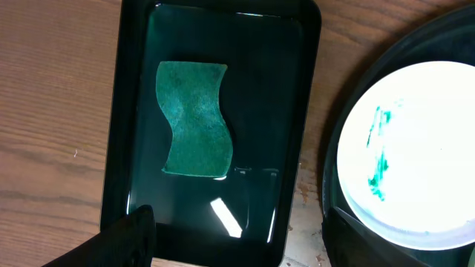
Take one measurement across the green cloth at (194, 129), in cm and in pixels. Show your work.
Actual size ≈ 11.5 cm
Edges: (190, 62), (198, 176)
Size in pixels = √((198 − 190)² + (176 − 62)²) = 114 px
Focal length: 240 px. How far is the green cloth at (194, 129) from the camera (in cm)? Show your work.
Depth = focal length × actual size / size in pixels = 240 × 11.5 / 114 = 24.2 cm
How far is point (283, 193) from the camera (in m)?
0.267
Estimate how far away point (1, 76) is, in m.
0.286
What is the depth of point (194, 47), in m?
0.266
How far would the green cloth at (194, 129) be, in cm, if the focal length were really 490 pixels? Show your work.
Depth = focal length × actual size / size in pixels = 490 × 11.5 / 114 = 49.4 cm
